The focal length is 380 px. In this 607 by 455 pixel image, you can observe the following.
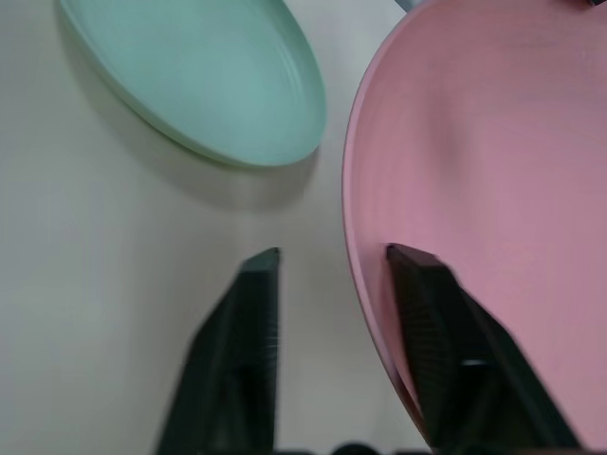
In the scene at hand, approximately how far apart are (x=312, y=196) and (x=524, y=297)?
0.175 metres

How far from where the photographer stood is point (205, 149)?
20.4cm

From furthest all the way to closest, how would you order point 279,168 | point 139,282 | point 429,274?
point 279,168, point 139,282, point 429,274

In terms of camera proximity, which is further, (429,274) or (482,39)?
(482,39)

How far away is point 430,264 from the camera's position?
8.2 centimetres

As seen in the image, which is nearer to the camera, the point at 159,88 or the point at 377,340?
the point at 377,340

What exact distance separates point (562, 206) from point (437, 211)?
54 millimetres

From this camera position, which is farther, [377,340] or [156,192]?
[156,192]

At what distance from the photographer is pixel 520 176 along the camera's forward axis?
0.137 meters

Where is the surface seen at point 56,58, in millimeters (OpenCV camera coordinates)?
(-114, -80, 175)

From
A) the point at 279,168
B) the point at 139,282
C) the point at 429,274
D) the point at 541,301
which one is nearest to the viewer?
the point at 429,274

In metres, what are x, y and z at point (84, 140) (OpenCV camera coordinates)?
(-0.099, -0.041, 0.173)

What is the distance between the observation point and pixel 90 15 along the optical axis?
0.631 ft

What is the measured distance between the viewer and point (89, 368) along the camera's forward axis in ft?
0.466

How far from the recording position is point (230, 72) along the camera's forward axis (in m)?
0.257

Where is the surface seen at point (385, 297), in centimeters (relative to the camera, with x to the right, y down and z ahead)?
(2.2, 1.8, 9.7)

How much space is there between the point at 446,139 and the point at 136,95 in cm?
14.4

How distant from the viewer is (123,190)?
178 millimetres

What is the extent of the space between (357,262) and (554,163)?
0.346 feet

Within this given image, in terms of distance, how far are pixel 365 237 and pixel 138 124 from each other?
0.488 feet

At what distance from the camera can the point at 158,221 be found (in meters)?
0.185

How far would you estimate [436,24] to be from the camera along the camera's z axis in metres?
0.120

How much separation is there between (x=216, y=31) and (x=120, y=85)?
109 mm
